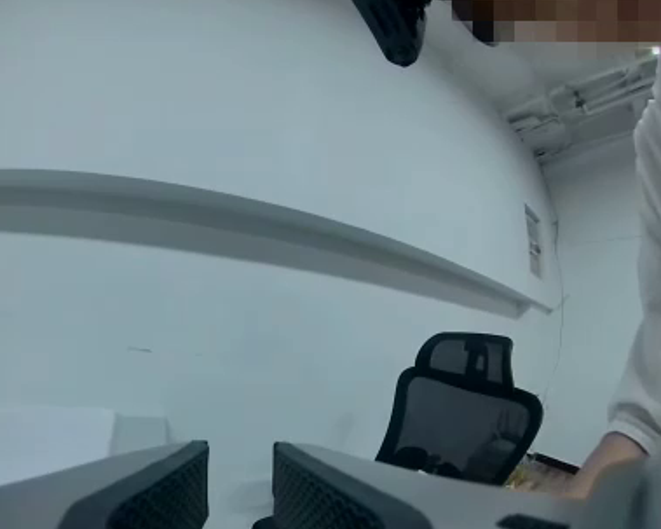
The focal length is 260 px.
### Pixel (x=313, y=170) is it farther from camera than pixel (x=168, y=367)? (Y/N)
Y

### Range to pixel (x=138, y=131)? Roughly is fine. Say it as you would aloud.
sixty centimetres

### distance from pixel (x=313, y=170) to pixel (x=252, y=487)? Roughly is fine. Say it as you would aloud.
one hundred nineteen centimetres

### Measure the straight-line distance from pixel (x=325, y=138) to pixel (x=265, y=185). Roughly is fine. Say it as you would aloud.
thirty-three centimetres

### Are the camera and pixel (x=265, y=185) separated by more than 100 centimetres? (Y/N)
N

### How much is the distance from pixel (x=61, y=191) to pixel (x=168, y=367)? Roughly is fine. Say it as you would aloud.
sixty-nine centimetres

